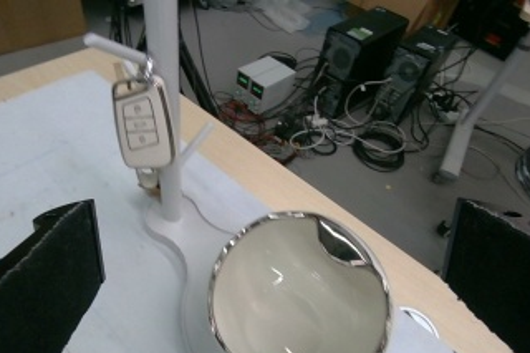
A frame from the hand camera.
Operator: Width of the white car key fob seen at (x=141, y=108) please.
Robot: Around 3.7 cm
Operator: how far away is the white bowl seen at (x=300, y=305) from the white car key fob seen at (x=141, y=108)
Robot: Around 20.6 cm
Operator: Please tell me how long the white car key fob seen at (x=141, y=108) is.
Robot: Around 6.1 cm
